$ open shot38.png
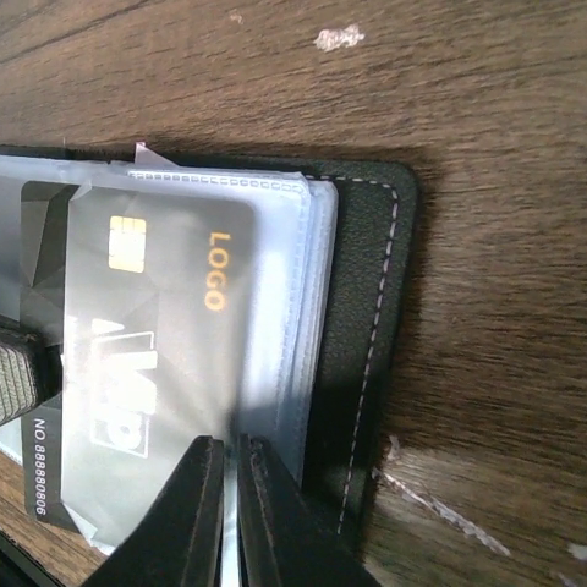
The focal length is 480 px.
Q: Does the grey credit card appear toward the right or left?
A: left
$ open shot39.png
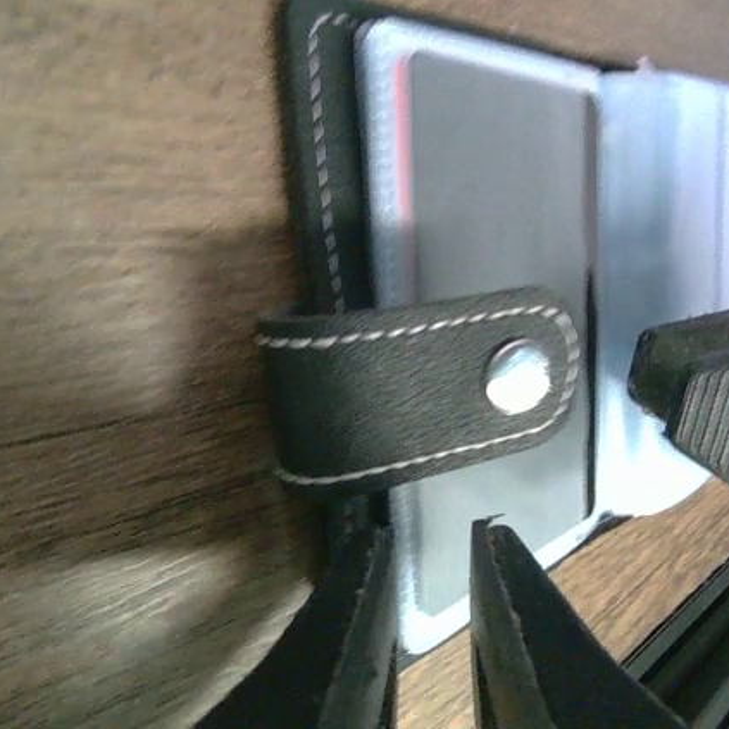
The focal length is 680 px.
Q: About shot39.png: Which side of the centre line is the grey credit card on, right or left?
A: right
